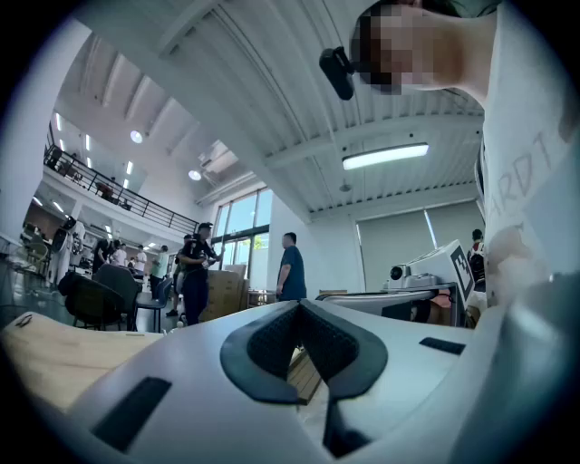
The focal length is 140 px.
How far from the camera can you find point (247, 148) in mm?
1580

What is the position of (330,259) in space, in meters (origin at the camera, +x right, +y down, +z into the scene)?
(0.877, 0.635, 3.149)

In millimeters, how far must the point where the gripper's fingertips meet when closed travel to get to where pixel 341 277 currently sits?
3152

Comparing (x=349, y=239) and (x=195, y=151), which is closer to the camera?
(x=349, y=239)

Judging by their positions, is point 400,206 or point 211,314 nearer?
point 211,314

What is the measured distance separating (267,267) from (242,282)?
3.272 feet

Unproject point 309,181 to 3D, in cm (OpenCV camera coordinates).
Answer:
(30.6, -96.9, 248.6)

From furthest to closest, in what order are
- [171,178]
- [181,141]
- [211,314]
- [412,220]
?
[171,178]
[181,141]
[412,220]
[211,314]

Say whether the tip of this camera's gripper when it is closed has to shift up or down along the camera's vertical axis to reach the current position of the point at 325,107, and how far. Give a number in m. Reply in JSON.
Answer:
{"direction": "up", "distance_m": 1.510}

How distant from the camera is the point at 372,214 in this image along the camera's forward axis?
3032 millimetres

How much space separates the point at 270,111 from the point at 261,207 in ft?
11.927

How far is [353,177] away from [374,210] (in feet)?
3.960

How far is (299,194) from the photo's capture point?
9.416 feet

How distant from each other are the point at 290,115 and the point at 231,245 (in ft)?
14.900

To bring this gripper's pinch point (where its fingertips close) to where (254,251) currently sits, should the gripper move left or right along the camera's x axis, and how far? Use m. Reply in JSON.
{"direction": "left", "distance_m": 1.292}

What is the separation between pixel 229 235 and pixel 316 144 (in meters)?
4.419

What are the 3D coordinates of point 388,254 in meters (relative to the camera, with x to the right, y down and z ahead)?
(2.198, 0.494, 2.785)

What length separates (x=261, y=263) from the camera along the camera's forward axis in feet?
13.555

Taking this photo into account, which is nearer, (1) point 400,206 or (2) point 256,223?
(1) point 400,206

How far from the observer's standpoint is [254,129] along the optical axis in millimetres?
1503

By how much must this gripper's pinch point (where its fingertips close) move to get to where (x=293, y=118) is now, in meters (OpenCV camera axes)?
(-0.009, -1.418, 1.238)

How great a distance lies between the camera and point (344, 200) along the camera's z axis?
307.6cm

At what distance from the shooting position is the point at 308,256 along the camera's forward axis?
11.127 ft

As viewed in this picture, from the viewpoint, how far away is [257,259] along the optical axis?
4.227 metres

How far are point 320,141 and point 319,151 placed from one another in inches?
5.28

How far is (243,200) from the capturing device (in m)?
5.320

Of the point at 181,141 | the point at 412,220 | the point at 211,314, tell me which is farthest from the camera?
the point at 181,141
